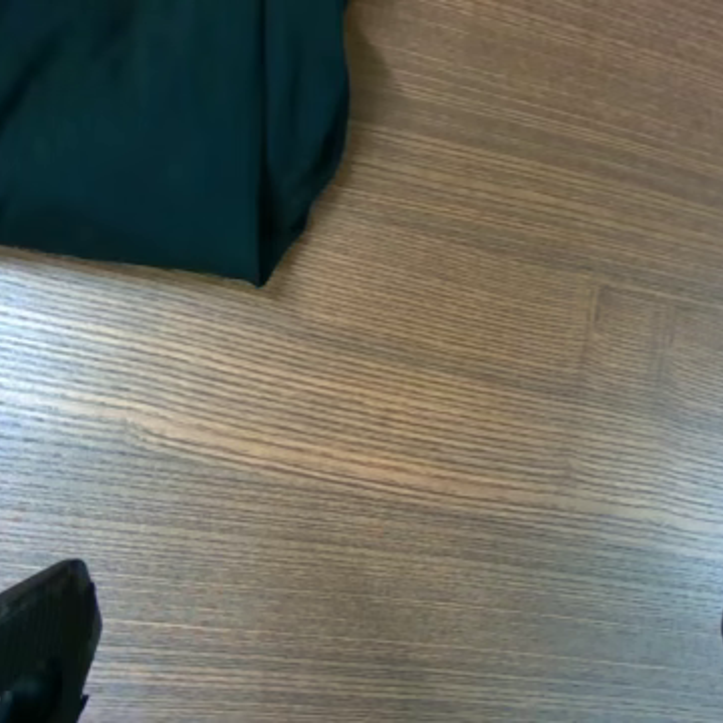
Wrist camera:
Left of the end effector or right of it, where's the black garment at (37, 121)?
My answer: left.
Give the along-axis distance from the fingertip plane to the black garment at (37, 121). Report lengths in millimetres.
128mm forward.
